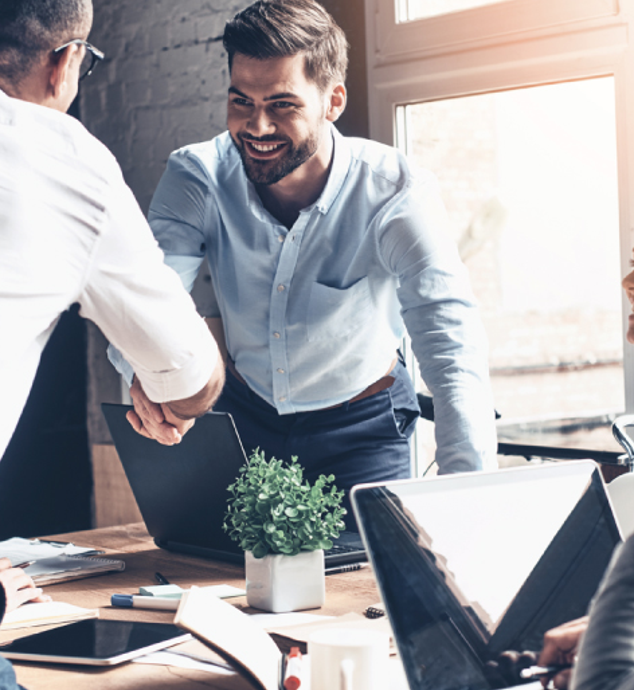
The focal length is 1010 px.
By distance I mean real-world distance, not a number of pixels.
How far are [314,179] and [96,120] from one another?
1802 mm

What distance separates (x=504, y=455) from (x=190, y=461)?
134 centimetres

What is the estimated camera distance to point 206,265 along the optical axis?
131 inches

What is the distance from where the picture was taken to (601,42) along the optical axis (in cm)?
262

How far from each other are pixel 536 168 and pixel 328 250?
1.00m

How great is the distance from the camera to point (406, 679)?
106cm

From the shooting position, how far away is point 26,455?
3.71 m

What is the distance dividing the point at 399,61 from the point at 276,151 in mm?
1099

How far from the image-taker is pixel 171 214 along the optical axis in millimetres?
2297

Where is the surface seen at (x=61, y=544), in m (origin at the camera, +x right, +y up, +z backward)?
(-0.49, -0.38, -1.95)

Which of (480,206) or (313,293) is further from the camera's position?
(480,206)

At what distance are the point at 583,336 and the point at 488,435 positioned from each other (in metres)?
1.10

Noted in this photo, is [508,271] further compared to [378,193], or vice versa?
[508,271]

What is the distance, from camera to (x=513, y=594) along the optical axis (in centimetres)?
114

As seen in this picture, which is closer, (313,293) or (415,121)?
(313,293)

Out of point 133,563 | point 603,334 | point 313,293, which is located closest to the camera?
point 133,563

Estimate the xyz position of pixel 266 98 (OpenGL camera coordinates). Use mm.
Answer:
(-108, 530, -2157)

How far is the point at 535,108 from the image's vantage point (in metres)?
2.88

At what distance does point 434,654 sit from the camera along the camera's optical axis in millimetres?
1073

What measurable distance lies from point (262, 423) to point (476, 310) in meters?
0.55

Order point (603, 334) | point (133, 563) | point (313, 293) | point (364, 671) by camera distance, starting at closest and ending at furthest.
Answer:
point (364, 671)
point (133, 563)
point (313, 293)
point (603, 334)

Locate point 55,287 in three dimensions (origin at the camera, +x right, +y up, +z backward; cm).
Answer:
(-29, 6, -111)

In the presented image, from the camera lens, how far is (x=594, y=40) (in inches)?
104
